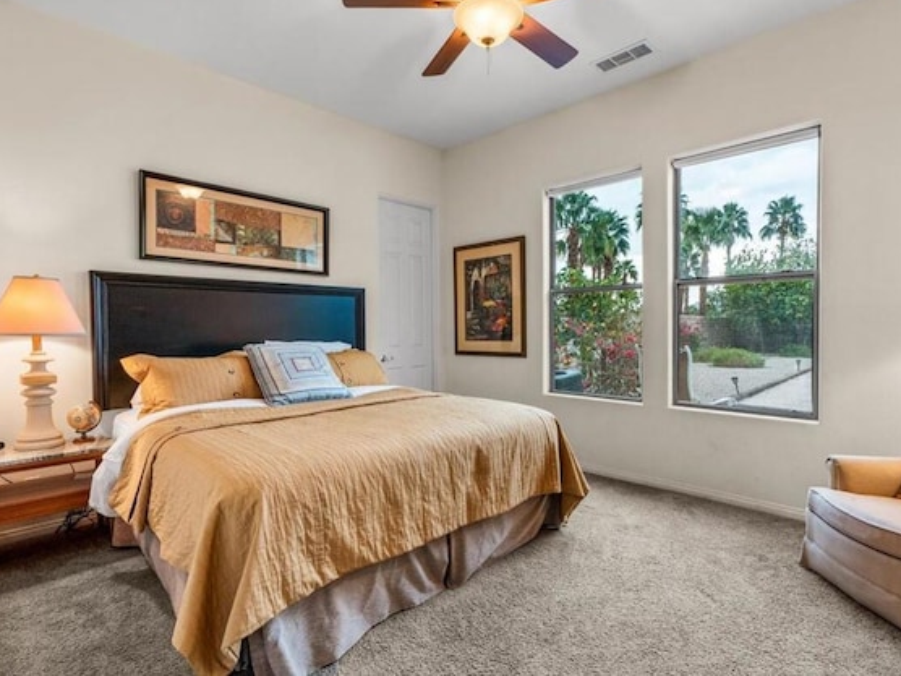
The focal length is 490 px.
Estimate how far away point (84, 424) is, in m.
2.660
